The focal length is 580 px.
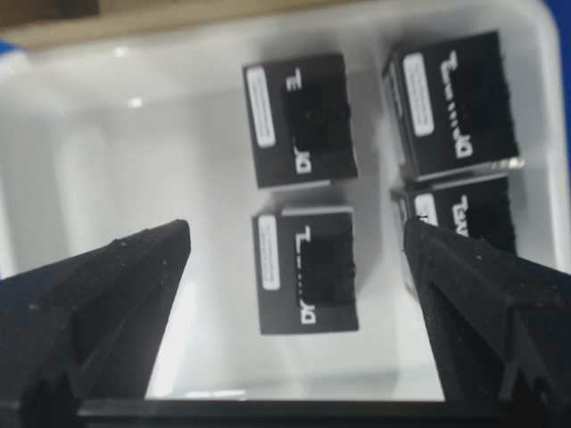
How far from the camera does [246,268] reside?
330mm

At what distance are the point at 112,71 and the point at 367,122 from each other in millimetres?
137

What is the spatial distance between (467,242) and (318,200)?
0.644 feet

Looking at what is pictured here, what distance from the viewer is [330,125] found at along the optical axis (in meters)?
0.27

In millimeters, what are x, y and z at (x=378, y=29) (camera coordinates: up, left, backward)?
(96, -48, -288)

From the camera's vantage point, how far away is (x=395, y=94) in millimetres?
274

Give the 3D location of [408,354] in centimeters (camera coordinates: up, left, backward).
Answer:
(-7.5, -7.1, -32.8)

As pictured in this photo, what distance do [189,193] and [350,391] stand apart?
0.478 ft

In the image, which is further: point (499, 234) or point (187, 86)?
point (187, 86)

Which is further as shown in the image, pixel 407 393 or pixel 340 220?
pixel 407 393

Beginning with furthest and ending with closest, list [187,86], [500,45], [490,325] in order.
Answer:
1. [187,86]
2. [500,45]
3. [490,325]

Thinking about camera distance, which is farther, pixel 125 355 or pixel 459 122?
pixel 459 122

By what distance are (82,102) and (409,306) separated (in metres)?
0.21

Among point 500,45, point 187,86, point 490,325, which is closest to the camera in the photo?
point 490,325

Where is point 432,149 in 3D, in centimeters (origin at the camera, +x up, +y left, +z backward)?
(3.3, -6.9, -26.5)

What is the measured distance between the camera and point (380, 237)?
12.70 inches

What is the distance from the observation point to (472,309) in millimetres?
113

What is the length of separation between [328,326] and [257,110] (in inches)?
4.18

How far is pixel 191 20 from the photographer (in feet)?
0.89

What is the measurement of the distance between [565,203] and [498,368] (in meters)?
0.20

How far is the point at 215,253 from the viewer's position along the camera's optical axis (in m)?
0.33

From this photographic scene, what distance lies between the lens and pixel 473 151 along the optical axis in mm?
264

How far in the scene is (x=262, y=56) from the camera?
0.990 feet
